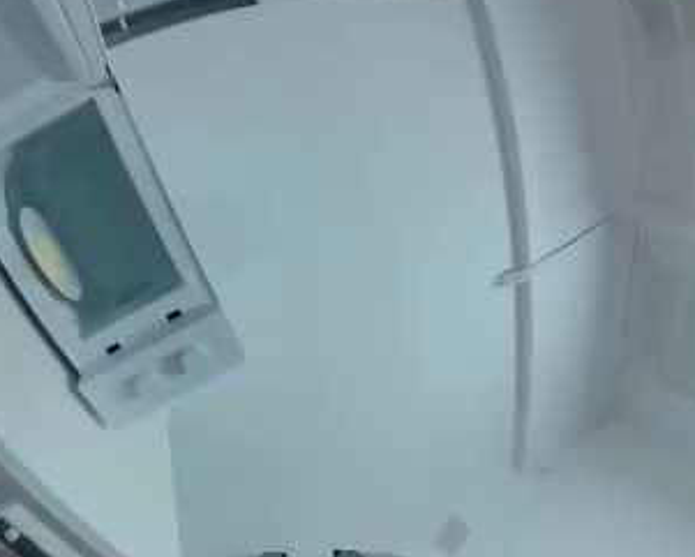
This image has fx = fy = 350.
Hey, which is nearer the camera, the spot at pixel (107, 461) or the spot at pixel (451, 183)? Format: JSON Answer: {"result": "spot at pixel (107, 461)"}
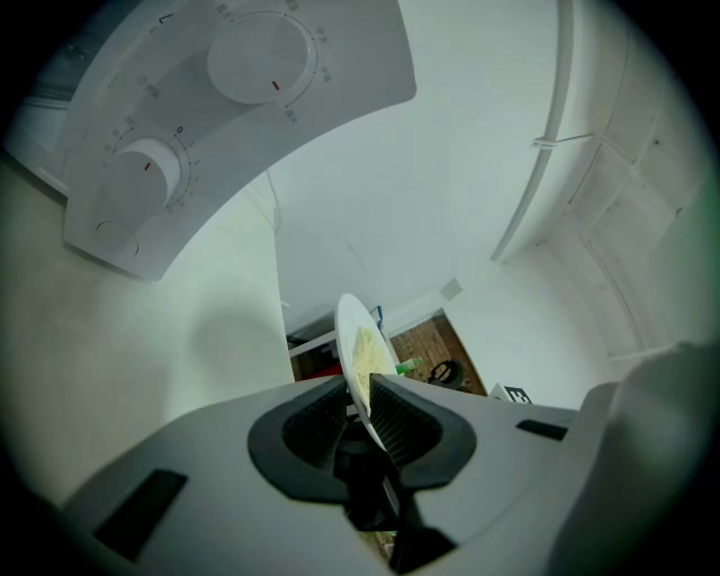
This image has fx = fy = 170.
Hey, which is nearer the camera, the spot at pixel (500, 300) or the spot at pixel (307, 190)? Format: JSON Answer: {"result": "spot at pixel (307, 190)"}
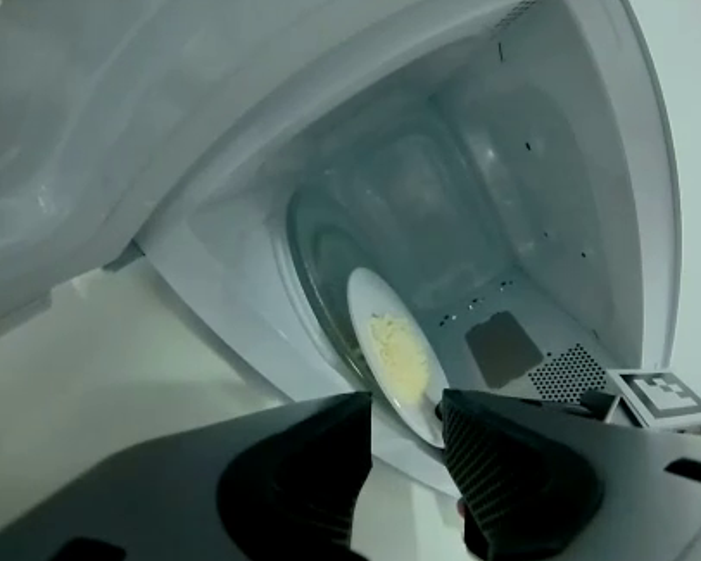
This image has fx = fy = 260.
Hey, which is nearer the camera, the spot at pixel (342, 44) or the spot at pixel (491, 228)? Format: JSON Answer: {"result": "spot at pixel (342, 44)"}
